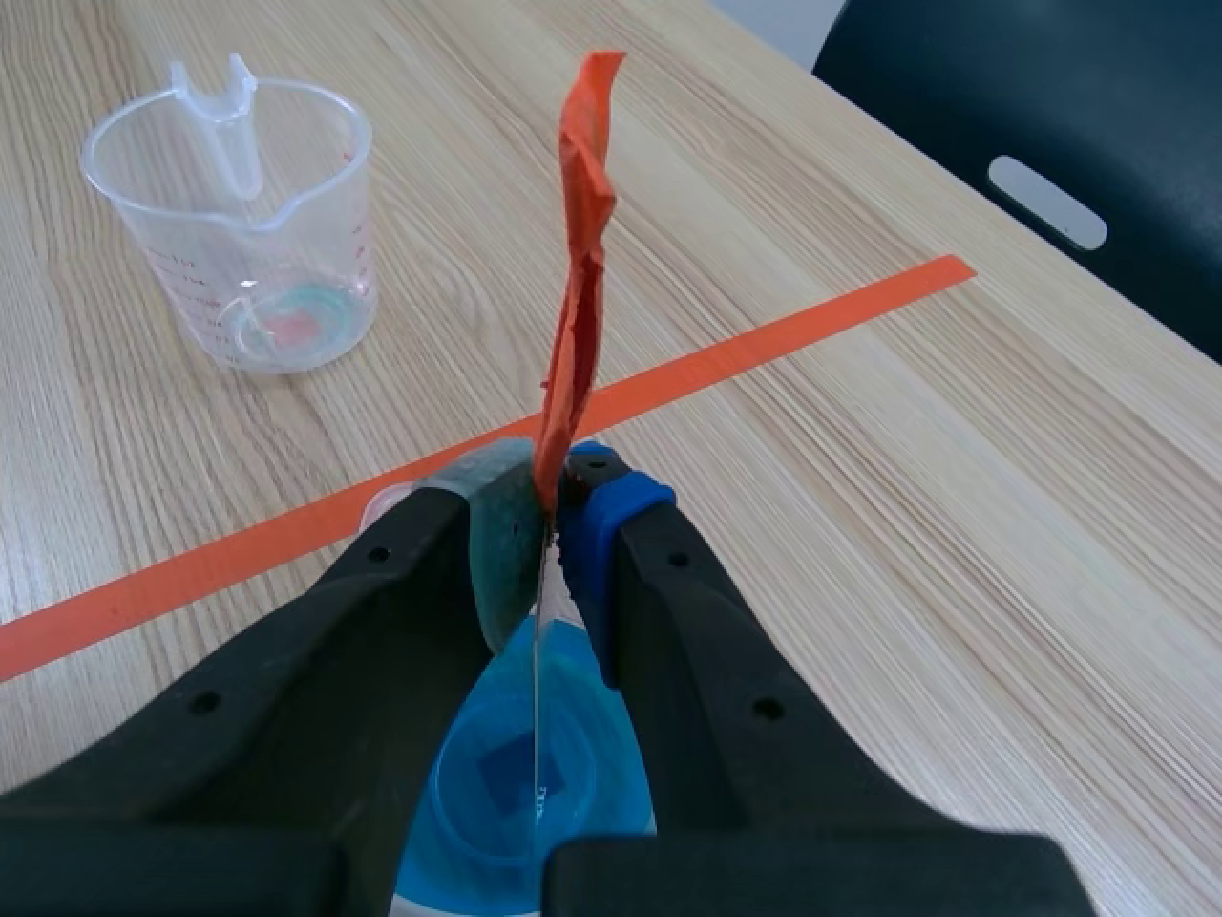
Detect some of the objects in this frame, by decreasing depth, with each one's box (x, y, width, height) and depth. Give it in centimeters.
dark plastic chair: [813, 0, 409, 359], 51.9 cm
clear plastic measuring cup: [82, 55, 294, 318], 31.6 cm

